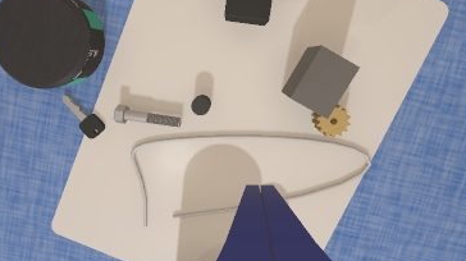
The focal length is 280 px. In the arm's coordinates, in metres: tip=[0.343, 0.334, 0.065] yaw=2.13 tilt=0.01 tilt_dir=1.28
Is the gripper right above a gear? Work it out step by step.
Gear: pixel (334, 124)
Spot straight below the gripper: (247, 125)
Gap right in the picture: about 0.077 m
Gap up in the picture: about 0.005 m
Picture right, in the arm's axes = (cos(yaw), sin(yaw)) = (cos(2.13), sin(2.13)) = (-0.531, 0.848)
Picture up, in the arm's axes = (-sin(yaw), cos(yaw)) = (-0.848, -0.531)
Move = gap right * picture right + gap up * picture up = 0.077 * (-0.531, 0.848) + 0.005 * (-0.848, -0.531) = (-0.045, 0.063) m
Target = tip + move = (0.343, 0.334) + (-0.045, 0.063) = (0.298, 0.397) m
Length of the move = sqrt((-0.045)^2 + 0.063^2) = 0.077 m
Lined up (within 0.02 m)? 0.077 >= 0.02, so no
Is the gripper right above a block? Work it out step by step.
Block: pixel (320, 79)
Spot straight below the gripper: (247, 125)
Gap right in the picture: about 0.056 m
Gap up in the picture: about 0.046 m
Picture right, in the arm's axes = (cos(yaw), sin(yaw)) = (cos(2.13), sin(2.13)) = (-0.531, 0.848)
Picture up, in the arm's axes = (-sin(yaw), cos(yaw)) = (-0.848, -0.531)
Move = gap right * picture right + gap up * picture up = 0.056 * (-0.531, 0.848) + 0.046 * (-0.848, -0.531) = (-0.069, 0.023) m
Target = tip + move = (0.343, 0.334) + (-0.069, 0.023) = (0.274, 0.357) m
Length of the move = sqrt((-0.069)^2 + 0.023^2) = 0.073 m
Lined up (within 0.02 m)? 0.073 >= 0.02, so no
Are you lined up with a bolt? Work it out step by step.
Bolt: pixel (145, 117)
Spot straight below the gripper: (247, 125)
Gap right in the picture: about -0.094 m
Gap up in the picture: about 0.012 m
Picture right, in the arm's axes = (cos(yaw), sin(yaw)) = (cos(2.13), sin(2.13)) = (-0.531, 0.848)
Picture up, in the arm's axes = (-sin(yaw), cos(yaw)) = (-0.848, -0.531)
Move = gap right * picture right + gap up * picture up = -0.094 * (-0.531, 0.848) + 0.012 * (-0.848, -0.531) = (0.040, -0.086) m
Target = tip + move = (0.343, 0.334) + (0.040, -0.086) = (0.383, 0.248) m
Length of the move = sqrt(0.040^2 + (-0.086)^2) = 0.095 m
Lined up (within 0.02 m)? 0.095 >= 0.02, so no
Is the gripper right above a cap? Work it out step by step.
Cap: pixel (201, 105)
Spot straight below the gripper: (247, 125)
Gap right in the picture: about -0.041 m
Gap up in the picture: about 0.022 m
Picture right, in the arm's axes = (cos(yaw), sin(yaw)) = (cos(2.13), sin(2.13)) = (-0.531, 0.848)
Picture up, in the arm's axes = (-sin(yaw), cos(yaw)) = (-0.848, -0.531)
Move = gap right * picture right + gap up * picture up = -0.041 * (-0.531, 0.848) + 0.022 * (-0.848, -0.531) = (0.003, -0.046) m
Target = tip + move = (0.343, 0.334) + (0.003, -0.046) = (0.346, 0.288) m
Length of the move = sqrt(0.003^2 + (-0.046)^2) = 0.046 m
Lined up (within 0.02 m)? 0.046 >= 0.02, so no
